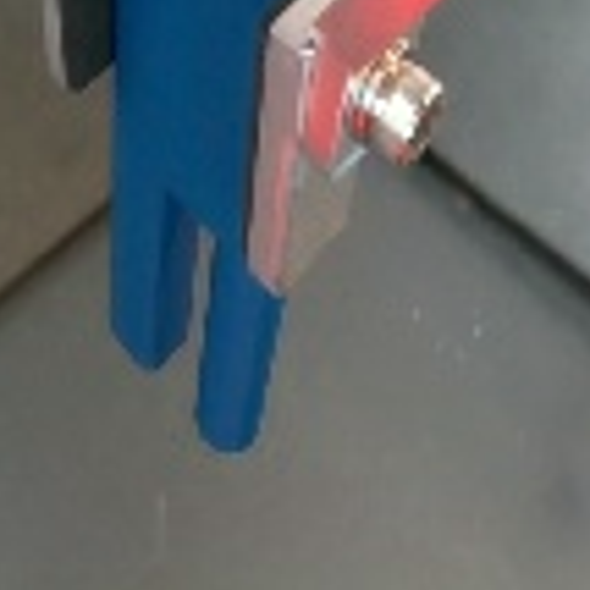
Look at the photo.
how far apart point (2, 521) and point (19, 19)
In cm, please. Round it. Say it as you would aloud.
Fourteen centimetres
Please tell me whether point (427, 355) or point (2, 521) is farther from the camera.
Point (427, 355)
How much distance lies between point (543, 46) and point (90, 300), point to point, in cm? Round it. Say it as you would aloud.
Twenty centimetres
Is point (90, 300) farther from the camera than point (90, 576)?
Yes
